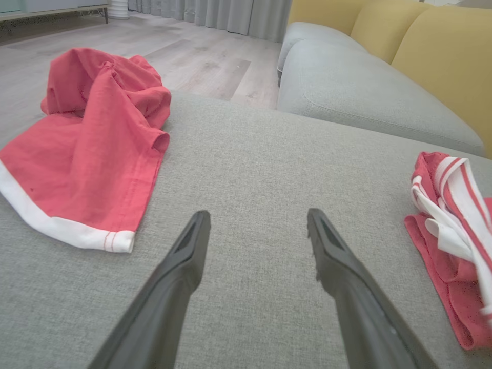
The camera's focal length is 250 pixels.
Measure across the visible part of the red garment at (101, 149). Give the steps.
True span ~ 12.0 cm
Edge pixels: (33, 125), (158, 169)
Span in the image = sqrt((158 - 33)**2 + (169 - 125)**2) = 133 px
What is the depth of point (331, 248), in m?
0.08
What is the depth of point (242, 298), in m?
0.18
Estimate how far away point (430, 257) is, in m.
0.22
